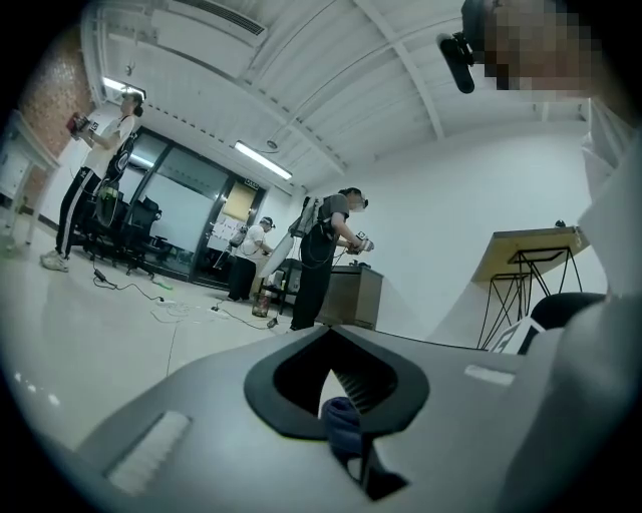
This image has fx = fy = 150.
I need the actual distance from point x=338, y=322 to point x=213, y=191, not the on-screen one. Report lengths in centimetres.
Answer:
343.8 centimetres
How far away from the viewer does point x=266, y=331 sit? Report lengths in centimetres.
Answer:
117.8 centimetres
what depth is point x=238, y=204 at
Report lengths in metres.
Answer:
3.026 metres
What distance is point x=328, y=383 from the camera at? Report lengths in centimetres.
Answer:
60.0 centimetres
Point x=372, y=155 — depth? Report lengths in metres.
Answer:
2.374 metres
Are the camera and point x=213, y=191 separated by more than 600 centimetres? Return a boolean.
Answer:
False
